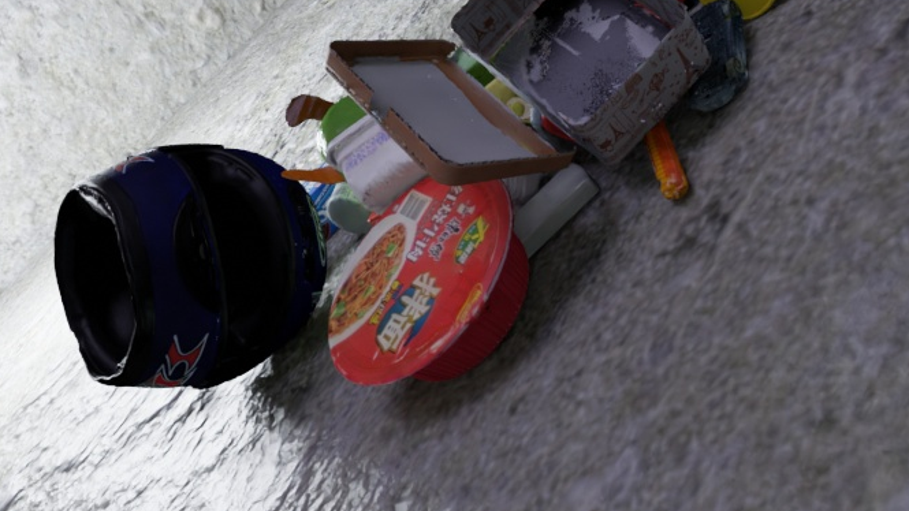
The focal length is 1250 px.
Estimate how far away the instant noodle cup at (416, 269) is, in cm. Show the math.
Opposite edges: (428, 178), (428, 381)
Actual size ~ 15.9 cm
Size in the image = 381 - 178 = 203 px
Depth = focal length * actual size / size in the image = 1250 * 15.9 / 203 = 97.9 cm
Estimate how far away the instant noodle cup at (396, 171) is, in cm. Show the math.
Opposite edges: (332, 106), (526, 195)
Actual size ~ 18.5 cm
Size in the image = sqrt((526 - 332)**2 + (195 - 106)**2) = 213 px
Depth = focal length * actual size / size in the image = 1250 * 18.5 / 213 = 108.6 cm
